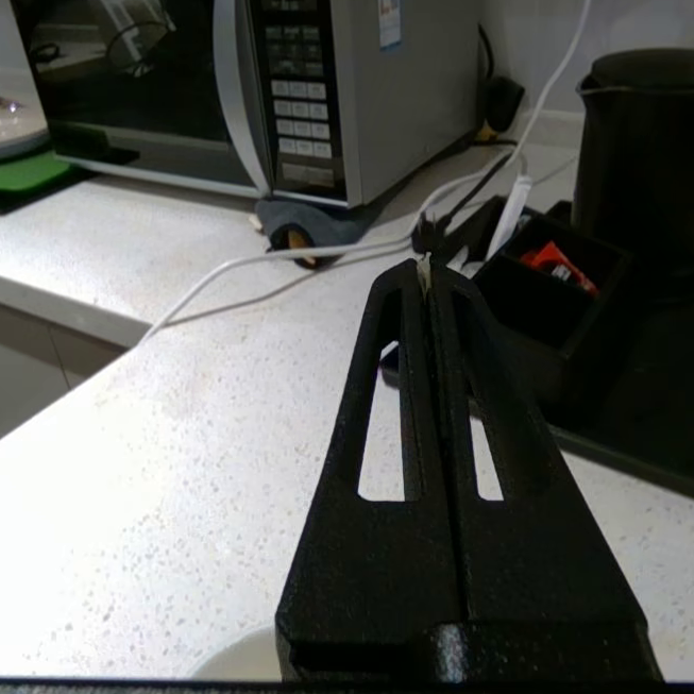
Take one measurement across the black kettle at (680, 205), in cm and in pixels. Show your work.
True span ≈ 19.6 cm
Endpoints: (676, 295), (688, 49)
Span in pixels = √((688 − 676)² + (295 − 49)²) = 246 px
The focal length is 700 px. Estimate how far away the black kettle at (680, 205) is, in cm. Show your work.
Depth = focal length × true span ÷ span in pixels = 700 × 19.6 ÷ 246 = 55.8 cm
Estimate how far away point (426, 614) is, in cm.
6.8
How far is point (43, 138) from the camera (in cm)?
100.1
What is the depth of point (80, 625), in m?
0.367
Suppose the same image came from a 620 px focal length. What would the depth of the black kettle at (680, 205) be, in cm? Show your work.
Depth = focal length × true span ÷ span in pixels = 620 × 19.6 ÷ 246 = 49.4 cm
